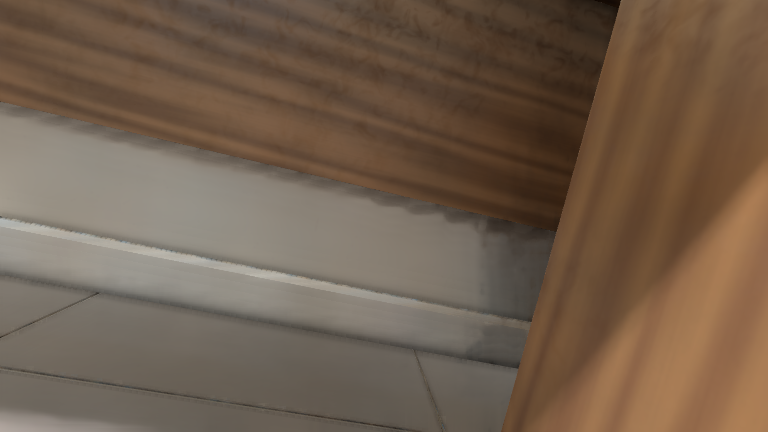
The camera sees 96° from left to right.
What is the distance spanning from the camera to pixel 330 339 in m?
0.67

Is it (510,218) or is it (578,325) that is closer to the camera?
(578,325)

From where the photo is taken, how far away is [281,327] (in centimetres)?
67.1

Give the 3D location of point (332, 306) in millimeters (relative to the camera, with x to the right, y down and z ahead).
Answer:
(-101, 178, 683)

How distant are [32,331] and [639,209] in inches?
29.38

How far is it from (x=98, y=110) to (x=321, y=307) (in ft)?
1.65

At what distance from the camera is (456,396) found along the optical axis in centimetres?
57.4

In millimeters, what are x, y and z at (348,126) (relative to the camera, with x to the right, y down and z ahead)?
(-62, -156, 605)

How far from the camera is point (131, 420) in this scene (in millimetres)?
377

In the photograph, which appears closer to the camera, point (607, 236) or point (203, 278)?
point (607, 236)

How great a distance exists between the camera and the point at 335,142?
606 millimetres

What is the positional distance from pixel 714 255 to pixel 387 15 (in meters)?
0.56

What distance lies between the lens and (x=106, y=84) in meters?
0.56

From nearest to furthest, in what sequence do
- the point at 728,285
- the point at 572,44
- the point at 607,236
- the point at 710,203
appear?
1. the point at 728,285
2. the point at 710,203
3. the point at 607,236
4. the point at 572,44

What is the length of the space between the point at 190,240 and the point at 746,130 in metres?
0.75

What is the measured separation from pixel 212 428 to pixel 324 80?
1.707 feet

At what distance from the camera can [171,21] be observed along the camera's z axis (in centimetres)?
56.1

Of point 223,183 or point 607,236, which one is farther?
point 223,183

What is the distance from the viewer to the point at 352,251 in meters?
0.69

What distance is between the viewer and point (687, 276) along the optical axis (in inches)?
9.20

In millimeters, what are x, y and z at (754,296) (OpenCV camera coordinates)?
(208, 45, 195)

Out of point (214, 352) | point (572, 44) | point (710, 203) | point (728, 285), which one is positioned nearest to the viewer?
point (728, 285)

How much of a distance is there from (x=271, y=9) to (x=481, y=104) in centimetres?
39.0
